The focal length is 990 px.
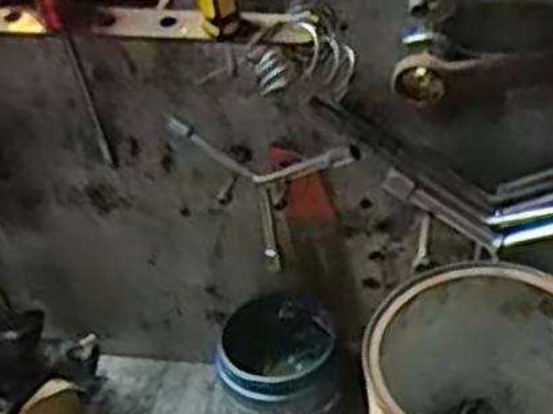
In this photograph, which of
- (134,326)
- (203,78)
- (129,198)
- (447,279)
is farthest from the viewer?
(134,326)

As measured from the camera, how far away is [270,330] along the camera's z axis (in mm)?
753

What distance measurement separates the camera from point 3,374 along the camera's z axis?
71.7 cm

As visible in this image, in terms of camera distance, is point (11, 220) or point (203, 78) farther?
point (11, 220)

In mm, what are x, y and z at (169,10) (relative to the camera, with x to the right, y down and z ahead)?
(-61, -114, 579)

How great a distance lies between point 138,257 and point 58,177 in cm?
8.9

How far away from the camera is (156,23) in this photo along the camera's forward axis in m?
0.573

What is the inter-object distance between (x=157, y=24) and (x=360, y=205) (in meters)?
0.190

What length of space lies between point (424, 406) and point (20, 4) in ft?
1.159

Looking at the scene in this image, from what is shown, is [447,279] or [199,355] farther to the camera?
[199,355]

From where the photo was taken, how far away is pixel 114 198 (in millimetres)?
711

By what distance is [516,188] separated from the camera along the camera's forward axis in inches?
24.20

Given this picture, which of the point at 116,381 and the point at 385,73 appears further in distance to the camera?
the point at 116,381

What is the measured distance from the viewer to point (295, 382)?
0.688 metres

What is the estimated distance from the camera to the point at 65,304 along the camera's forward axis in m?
0.788

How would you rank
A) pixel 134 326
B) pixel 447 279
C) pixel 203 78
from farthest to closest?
pixel 134 326 > pixel 203 78 > pixel 447 279

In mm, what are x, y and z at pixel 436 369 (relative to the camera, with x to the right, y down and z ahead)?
(100, 101, 608)

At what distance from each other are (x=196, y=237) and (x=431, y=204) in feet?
0.680

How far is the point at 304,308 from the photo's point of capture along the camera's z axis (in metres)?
0.741

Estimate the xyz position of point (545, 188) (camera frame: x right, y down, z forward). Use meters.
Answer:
(0.166, -0.012, 0.603)

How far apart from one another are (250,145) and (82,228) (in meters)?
0.157

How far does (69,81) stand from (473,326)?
299 mm

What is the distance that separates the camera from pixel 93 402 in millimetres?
792
